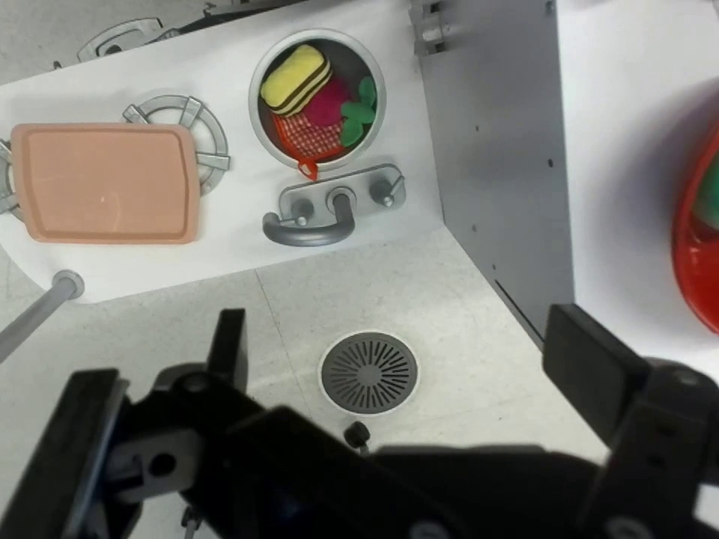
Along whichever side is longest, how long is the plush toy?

85 mm

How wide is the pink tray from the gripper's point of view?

150 mm

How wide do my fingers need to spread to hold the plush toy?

53 mm

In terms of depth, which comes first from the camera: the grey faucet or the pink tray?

The grey faucet

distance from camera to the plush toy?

642 mm

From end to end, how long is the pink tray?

227 mm

